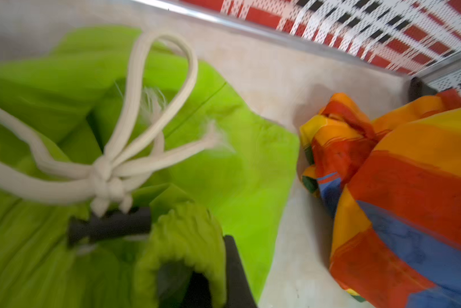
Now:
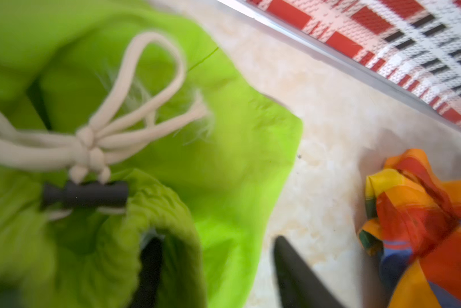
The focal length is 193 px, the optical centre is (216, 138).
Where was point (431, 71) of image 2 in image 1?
[347, 25]
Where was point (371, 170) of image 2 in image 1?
[304, 121]
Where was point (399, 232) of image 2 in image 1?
[328, 166]
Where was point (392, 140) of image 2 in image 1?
[323, 92]
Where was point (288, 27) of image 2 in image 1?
[205, 11]
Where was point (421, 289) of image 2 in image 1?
[352, 209]
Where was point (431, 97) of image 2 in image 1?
[356, 49]
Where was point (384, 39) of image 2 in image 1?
[297, 5]
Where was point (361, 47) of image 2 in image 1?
[279, 17]
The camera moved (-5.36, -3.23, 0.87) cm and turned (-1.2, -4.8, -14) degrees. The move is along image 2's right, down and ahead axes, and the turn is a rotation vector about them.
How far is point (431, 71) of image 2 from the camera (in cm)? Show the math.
Match in image 1: (347, 25)
Lens distortion: small, but non-square pixels can throw off triangulation
Estimated depth: about 35.4 cm
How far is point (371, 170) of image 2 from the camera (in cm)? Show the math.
Match in image 1: (304, 121)
Lens distortion: small
Corrected for the turn = (304, 121) rotated by (1.2, 4.8, 14) degrees = (326, 141)
Shift in x = 326 - 371 = -45 px
Pixels from centre = 326 - 216 = 110 px
Depth = (focal length * move right - pixels from centre * move ahead) / shift = (193 * (-5.36) - 110 * 0.87) / (-45) = (-1034.48 - 95.7) / (-45) = -1130.18 / (-45) = 25.1 cm
